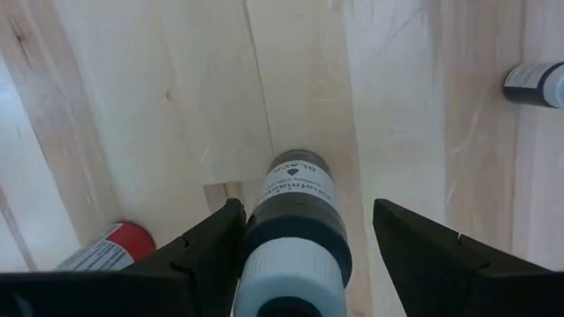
closer object to fingertips the white cap seen at 291,269 vs the small bottle seen at 533,87:
white cap
